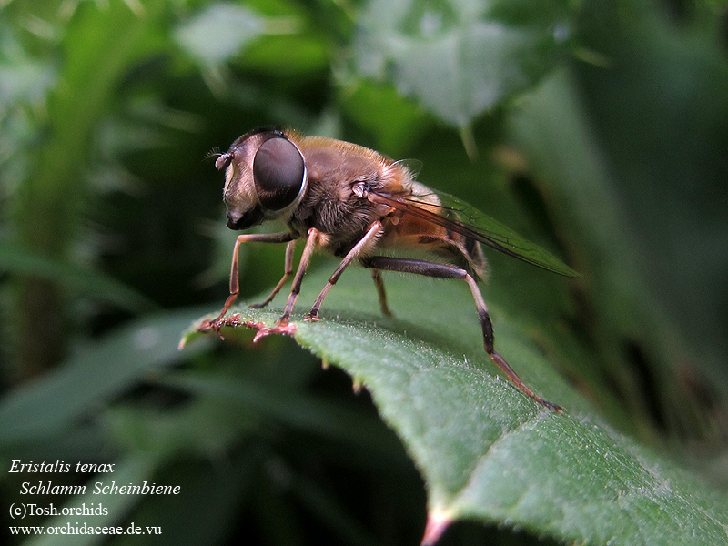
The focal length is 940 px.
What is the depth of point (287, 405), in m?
0.046
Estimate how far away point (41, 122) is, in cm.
4.9
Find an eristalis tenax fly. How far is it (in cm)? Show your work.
Pixel: (358, 221)
Opposite edges: (216, 166), (576, 276)
Apparent size = sqrt((576 - 216)^2 + (276 - 166)^2) = 376 px
Actual size ≈ 1.5 cm
Depth = focal length * actual size / apparent size = 940 * 1.5 / 376 = 3.8 cm
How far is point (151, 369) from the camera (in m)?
0.047
